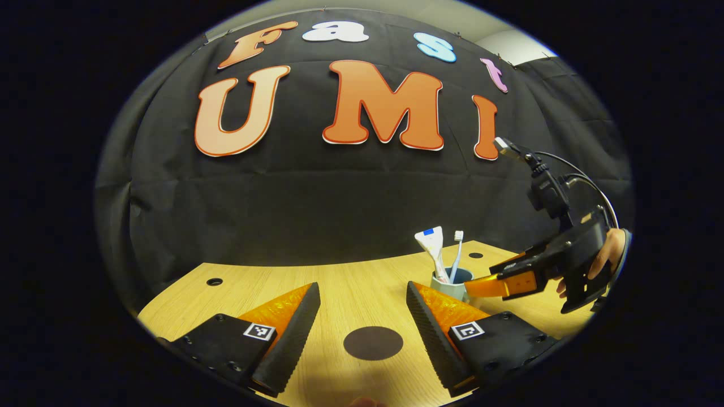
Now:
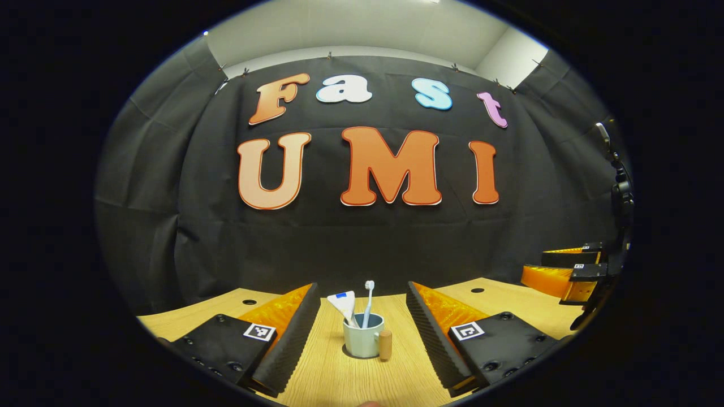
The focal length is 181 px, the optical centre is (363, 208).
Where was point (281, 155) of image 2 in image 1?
[250, 91]
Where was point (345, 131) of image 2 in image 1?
[334, 64]
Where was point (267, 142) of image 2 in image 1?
[234, 81]
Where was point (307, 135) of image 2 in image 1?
[286, 68]
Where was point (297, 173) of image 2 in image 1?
[268, 108]
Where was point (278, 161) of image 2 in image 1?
[245, 98]
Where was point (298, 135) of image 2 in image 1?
[274, 69]
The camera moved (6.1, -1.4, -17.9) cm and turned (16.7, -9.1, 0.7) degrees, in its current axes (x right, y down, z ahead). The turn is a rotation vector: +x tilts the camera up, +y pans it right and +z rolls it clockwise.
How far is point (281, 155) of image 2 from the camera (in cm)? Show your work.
In image 1: (250, 91)
Lens distortion: too large to triangulate
Depth by eye ≈ 64.2 cm
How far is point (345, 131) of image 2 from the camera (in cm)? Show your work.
In image 1: (334, 64)
Lens distortion: too large to triangulate
Depth by eye ≈ 65.7 cm
